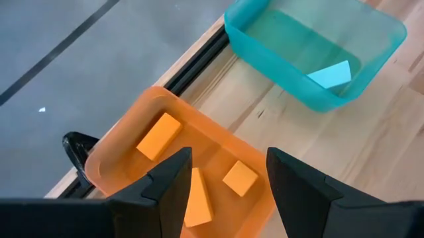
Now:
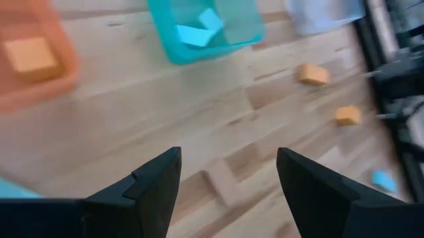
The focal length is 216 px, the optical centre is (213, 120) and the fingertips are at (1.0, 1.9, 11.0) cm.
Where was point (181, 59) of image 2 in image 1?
[330, 103]
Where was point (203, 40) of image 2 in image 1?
[345, 75]
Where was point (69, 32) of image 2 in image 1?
[242, 138]
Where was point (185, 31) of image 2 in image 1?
[317, 78]
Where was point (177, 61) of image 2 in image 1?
[326, 108]
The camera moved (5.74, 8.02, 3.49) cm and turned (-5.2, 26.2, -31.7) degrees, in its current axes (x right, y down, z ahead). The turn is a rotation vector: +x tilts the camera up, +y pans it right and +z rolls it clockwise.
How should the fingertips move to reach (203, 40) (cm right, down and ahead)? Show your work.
Match in image 1: (345, 75)
Lens distortion: small
Without the rotation = (345, 75) rotated by (5.2, -26.2, 31.7) degrees = (245, 105)
Shift in y = 105 - 40 = 65 px
Pixels from centre = 105 - 120 = -15 px
Depth = (focal length * move down - pixels from centre * move ahead) / shift = (216 * 8.02 - (-15) * 3.49) / 65 = (1732.32 - (-52.35)) / 65 = 1784.67 / 65 = 27.5 cm
Right of the camera ~ -1.2 cm
Down from the camera ~ -10.3 cm
From the fingertips = (right, down, depth) - fingertips = (-1.2, -10.3, 27.5) - (1.0, 1.9, 11.0) = (-2.2, -12.2, 16.5) cm
Would the fingertips close on that exact spot? no
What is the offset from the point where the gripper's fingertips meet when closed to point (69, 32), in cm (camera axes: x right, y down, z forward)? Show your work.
Match in image 1: (242, 138)
Lens distortion: small
Without the rotation = (242, 138) rotated by (5.2, -26.2, 31.7) degrees = (137, 105)
Shift in y = 105 - 32 = 73 px
Pixels from centre = 105 - 120 = -15 px
Depth = (focal length * move down - pixels from centre * move ahead) / shift = (216 * 8.02 - (-15) * 3.49) / 73 = (1732.32 - (-52.35)) / 73 = 1784.67 / 73 = 24.4 cm
Right of the camera ~ -16.6 cm
Down from the camera ~ -10.2 cm
From the fingertips = (right, down, depth) - fingertips = (-16.6, -10.2, 24.4) - (1.0, 1.9, 11.0) = (-17.6, -12.1, 13.4) cm
Would the fingertips close on that exact spot? no
